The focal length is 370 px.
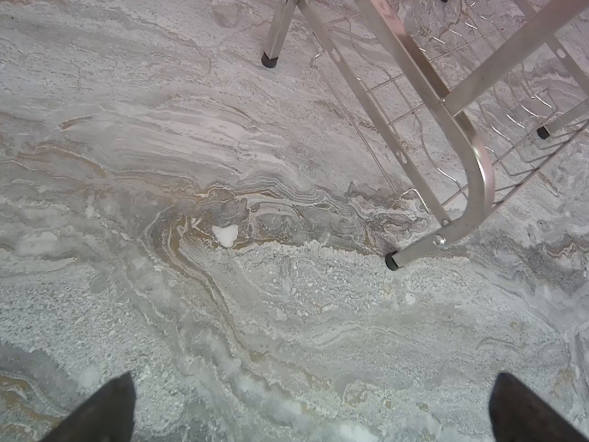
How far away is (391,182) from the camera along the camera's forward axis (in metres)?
0.377

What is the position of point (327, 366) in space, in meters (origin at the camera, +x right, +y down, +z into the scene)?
(0.028, 0.108, 0.307)

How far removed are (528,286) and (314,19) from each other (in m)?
0.341

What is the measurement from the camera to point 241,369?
0.941 ft

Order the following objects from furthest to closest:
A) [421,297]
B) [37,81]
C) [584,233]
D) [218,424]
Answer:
[584,233]
[421,297]
[37,81]
[218,424]

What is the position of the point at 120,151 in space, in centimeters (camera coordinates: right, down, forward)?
(-13.9, -5.4, 30.0)

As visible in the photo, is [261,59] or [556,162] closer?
[261,59]

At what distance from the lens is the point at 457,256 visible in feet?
1.234

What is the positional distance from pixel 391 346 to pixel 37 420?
0.836 feet

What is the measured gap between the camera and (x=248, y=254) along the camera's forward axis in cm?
31.2

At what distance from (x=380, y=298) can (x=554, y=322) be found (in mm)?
210

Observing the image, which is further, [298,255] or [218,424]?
[298,255]

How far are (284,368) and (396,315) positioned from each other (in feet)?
0.365

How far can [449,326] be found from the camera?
0.351 m

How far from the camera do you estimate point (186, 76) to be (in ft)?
1.106

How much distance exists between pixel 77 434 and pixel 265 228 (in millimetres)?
248

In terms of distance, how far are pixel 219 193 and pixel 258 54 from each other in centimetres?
15.2

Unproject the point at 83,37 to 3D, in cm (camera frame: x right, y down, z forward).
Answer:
(-18.3, -15.0, 31.7)

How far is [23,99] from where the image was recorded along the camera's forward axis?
0.289 meters

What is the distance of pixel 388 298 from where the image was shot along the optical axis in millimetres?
340

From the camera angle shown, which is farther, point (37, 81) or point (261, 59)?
point (261, 59)

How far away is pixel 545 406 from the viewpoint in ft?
0.266

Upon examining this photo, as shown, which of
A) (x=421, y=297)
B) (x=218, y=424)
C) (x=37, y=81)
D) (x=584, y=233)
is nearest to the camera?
(x=218, y=424)
